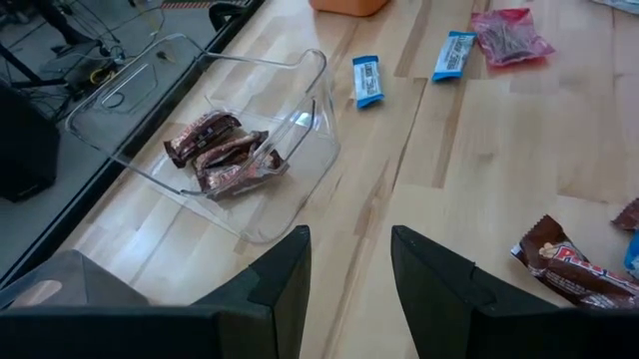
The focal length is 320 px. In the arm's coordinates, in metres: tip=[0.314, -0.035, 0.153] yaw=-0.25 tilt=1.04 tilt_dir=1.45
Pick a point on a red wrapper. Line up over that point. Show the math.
Red wrapper: pixel (586, 284)
Spot straight below the gripper: (384, 346)
Offset right in the image ≈ 0.133 m
Offset up in the image ≈ 0.024 m
Image right, in the arm's axes = (cos(yaw), sin(yaw)) = (cos(-0.25), sin(-0.25)) = (0.969, -0.247)
Image up, in the arm's axes = (-sin(yaw), cos(yaw)) = (0.247, 0.969)
Move = offset right × image right + offset up × image up = 0.133 × (0.969, -0.247) + 0.024 × (0.247, 0.969) = (0.135, -0.010) m
Goal = tip + move = (0.314, -0.035) + (0.135, -0.010) = (0.449, -0.045) m
Length of the move = √(0.135² + (-0.010)²) = 0.135 m
Already lined up (within 0.02 m)? 0.135 ≥ 0.02, so no
